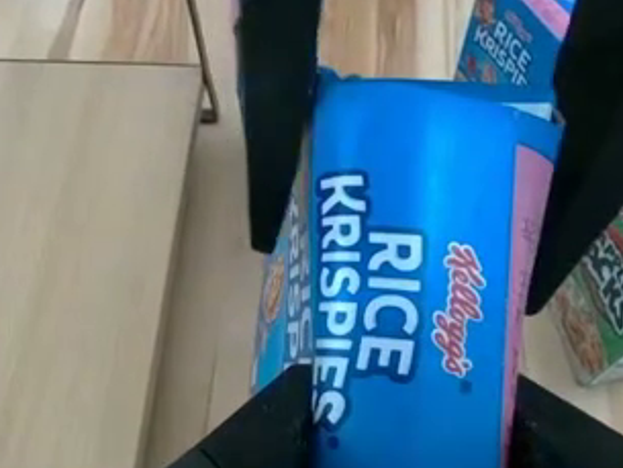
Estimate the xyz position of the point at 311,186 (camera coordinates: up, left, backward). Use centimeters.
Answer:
(0.7, 0.0, -9.8)

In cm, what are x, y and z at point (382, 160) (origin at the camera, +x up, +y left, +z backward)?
(1.0, -1.0, -9.2)

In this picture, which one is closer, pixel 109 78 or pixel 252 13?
pixel 252 13

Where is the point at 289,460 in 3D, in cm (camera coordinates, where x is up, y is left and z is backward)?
(-2.7, 0.3, -7.7)

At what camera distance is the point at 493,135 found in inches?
3.70

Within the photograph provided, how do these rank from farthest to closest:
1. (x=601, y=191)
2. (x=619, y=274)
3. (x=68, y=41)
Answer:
1. (x=68, y=41)
2. (x=619, y=274)
3. (x=601, y=191)

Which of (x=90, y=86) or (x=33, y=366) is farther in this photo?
(x=90, y=86)

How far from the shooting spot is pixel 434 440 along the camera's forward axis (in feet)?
0.271

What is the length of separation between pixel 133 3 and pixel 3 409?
33.3cm

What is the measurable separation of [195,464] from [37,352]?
0.979 feet

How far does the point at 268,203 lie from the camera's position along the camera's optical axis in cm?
10.8

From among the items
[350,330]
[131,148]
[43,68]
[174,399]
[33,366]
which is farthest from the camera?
[43,68]

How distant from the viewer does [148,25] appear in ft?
1.685

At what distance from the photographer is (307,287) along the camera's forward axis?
94mm

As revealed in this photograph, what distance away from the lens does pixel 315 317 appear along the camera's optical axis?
0.090 m

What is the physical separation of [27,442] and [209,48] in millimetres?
308

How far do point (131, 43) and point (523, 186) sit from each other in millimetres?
460

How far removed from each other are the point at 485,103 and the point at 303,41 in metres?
0.028

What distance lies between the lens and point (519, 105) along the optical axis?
0.099m

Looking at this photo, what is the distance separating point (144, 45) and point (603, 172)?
44.8 cm

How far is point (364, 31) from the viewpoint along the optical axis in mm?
504

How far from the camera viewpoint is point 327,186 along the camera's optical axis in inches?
3.73

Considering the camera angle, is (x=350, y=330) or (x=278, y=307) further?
(x=278, y=307)
